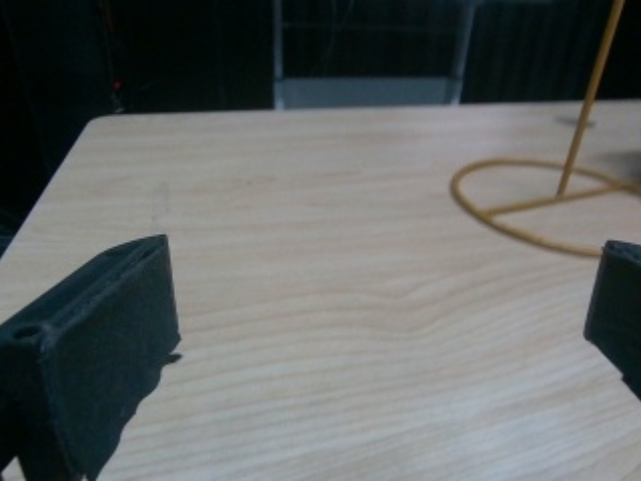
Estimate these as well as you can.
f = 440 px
Which is closer: the surface at (479, 99), the surface at (371, 91)?

the surface at (371, 91)

What's the camera depth reading for the surface at (271, 357) (centimeters)? A rough figure will do.

19 centimetres

What distance is there between the surface at (267, 31) and the surface at (121, 231) (centimeters)? A rough figure will do.

152 centimetres

Looking at this photo, would you say the surface at (639, 129) is nearer to the camera than the surface at (289, 285)? Reply YES or NO.

NO

